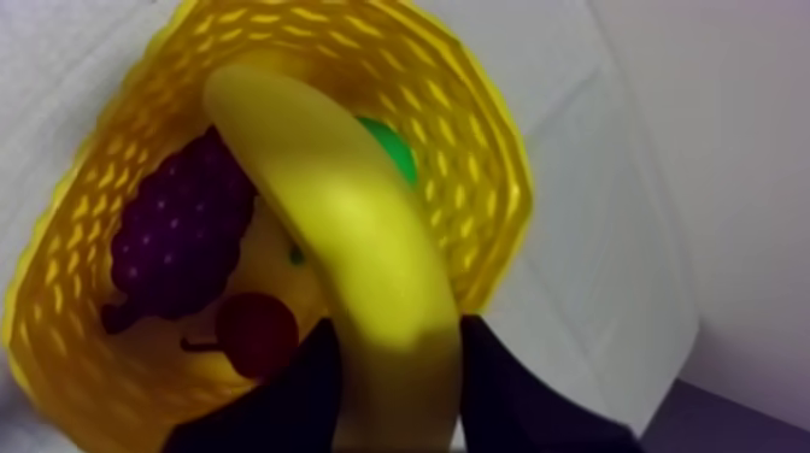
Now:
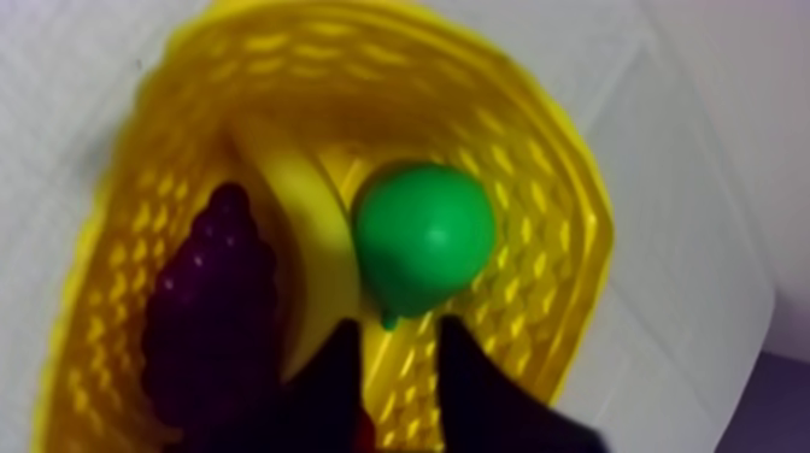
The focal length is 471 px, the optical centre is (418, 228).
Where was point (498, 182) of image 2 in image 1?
[440, 151]
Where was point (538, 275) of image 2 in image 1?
[464, 235]
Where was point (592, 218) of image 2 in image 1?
[516, 189]
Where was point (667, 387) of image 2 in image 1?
[580, 384]
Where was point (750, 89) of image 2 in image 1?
[693, 120]
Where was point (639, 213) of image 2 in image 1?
[570, 214]
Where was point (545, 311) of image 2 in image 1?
[466, 267]
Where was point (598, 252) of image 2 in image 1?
[517, 219]
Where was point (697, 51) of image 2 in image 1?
[649, 78]
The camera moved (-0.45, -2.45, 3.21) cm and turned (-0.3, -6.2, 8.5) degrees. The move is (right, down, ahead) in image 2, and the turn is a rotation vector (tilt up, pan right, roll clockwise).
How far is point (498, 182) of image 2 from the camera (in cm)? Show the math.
Match in image 1: (440, 151)
Lens distortion: small
Corrected for the turn = (440, 151) rotated by (0.3, 6.2, -8.5) degrees = (479, 141)
Shift in y = 141 - 182 = -41 px
Pixels from centre = 141 - 228 = -87 px
Depth = (focal length * move down - pixels from centre * move ahead) / shift = (471 * (-2.45) - (-87) * 3.21) / (-41) = (-1153.95 - (-279.27)) / (-41) = -874.68 / (-41) = 21.3 cm
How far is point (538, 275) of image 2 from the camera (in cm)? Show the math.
Match in image 1: (464, 235)
Lens distortion: small
Corrected for the turn = (464, 235) rotated by (0.3, 6.2, -8.5) degrees = (516, 222)
Shift in y = 222 - 275 = -53 px
Pixels from centre = 222 - 228 = -6 px
Depth = (focal length * move down - pixels from centre * move ahead) / shift = (471 * (-2.45) - (-6) * 3.21) / (-53) = (-1153.95 - (-19.26)) / (-53) = -1134.69 / (-53) = 21.4 cm
